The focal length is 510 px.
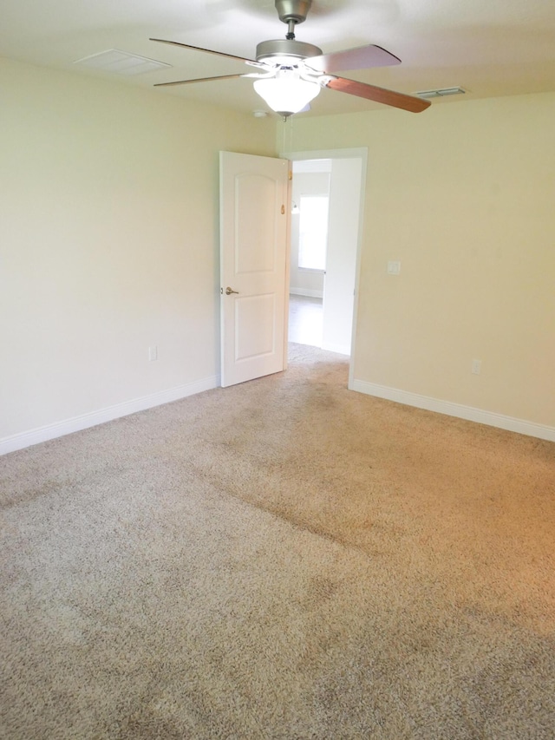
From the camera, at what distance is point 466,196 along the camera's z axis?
3996 mm

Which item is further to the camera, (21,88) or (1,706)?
(21,88)

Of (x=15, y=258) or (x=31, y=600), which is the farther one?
(x=15, y=258)

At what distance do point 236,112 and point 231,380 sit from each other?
7.90ft

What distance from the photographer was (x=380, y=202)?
4.45 meters

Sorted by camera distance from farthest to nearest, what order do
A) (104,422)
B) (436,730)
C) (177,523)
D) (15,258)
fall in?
(104,422)
(15,258)
(177,523)
(436,730)

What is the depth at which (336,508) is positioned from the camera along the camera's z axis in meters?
2.95

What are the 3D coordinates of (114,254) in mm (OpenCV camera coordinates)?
(-1238, -874, 3881)

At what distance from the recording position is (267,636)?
6.73ft

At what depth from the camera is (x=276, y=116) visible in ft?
15.5

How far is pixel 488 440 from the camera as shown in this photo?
3.93m

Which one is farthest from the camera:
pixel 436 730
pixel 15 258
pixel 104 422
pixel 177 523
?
pixel 104 422

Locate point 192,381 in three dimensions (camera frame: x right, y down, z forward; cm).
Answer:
(-80, 10, 477)

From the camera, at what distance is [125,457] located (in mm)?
3512

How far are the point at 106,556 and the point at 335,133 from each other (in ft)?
12.8

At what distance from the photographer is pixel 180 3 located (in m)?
2.15

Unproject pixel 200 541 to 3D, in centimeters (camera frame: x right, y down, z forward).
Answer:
(-39, 88, 262)

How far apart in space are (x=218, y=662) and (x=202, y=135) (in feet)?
12.8

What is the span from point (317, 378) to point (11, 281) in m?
2.98

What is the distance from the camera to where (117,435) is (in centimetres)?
385

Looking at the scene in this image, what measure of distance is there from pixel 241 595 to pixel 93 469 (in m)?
1.54

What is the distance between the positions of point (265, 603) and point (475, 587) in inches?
38.0

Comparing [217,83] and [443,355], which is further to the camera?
[443,355]
